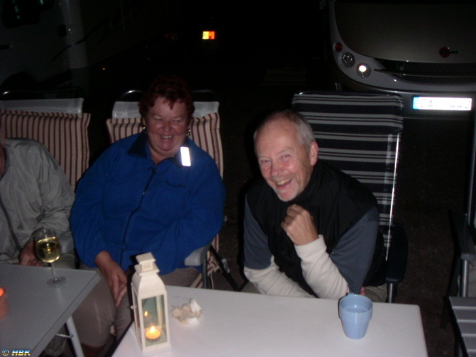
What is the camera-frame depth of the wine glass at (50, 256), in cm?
173.0
